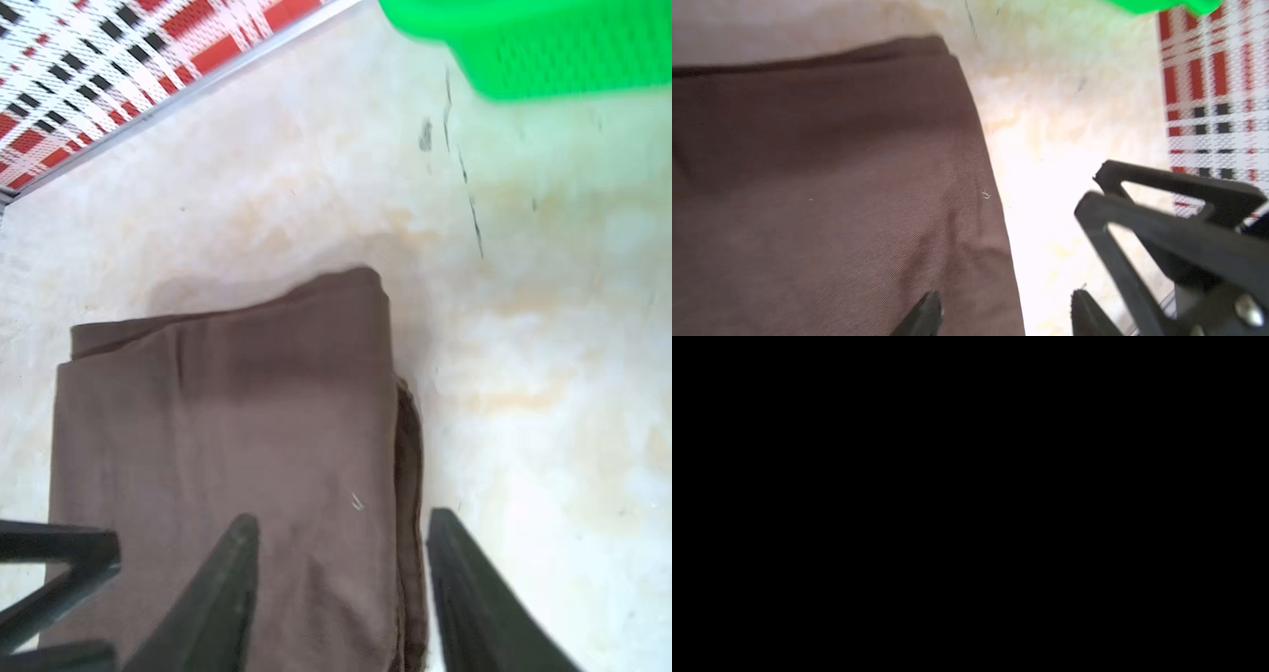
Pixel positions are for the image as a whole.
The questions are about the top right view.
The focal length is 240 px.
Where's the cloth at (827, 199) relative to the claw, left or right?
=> left
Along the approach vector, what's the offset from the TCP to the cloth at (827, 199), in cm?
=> about 6.4 cm
